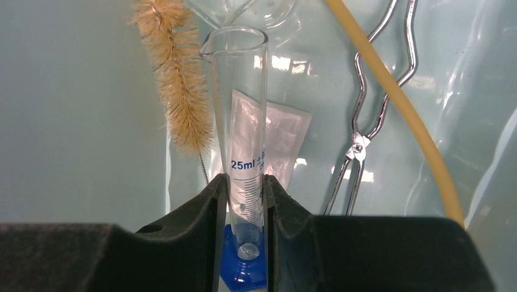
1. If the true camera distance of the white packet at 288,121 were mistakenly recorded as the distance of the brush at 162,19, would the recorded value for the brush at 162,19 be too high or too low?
too high
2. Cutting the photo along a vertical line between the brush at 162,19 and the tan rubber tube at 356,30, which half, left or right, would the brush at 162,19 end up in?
left
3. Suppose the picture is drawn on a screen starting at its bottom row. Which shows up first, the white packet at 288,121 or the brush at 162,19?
the white packet
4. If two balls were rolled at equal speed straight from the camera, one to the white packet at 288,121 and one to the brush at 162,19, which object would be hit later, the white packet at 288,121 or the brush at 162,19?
the white packet
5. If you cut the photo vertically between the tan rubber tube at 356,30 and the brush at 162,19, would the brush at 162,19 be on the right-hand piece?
no
